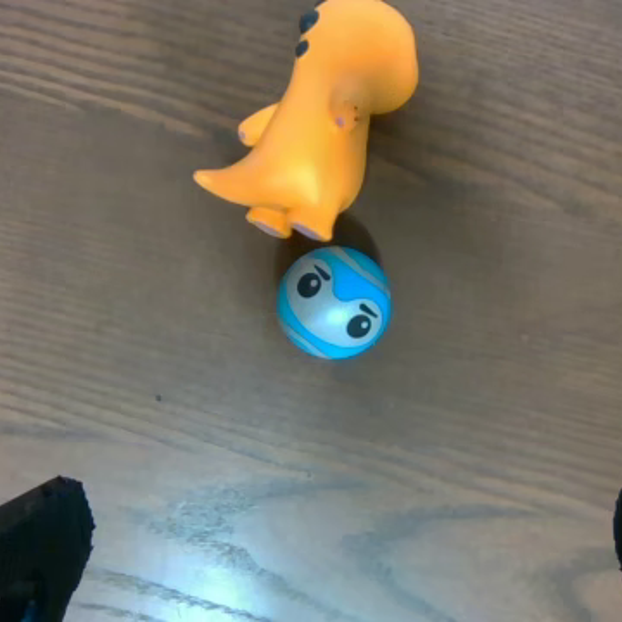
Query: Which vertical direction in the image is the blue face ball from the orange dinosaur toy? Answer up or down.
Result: down
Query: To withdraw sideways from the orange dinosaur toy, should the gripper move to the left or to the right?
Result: right
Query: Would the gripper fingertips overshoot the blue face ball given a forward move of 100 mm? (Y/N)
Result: N
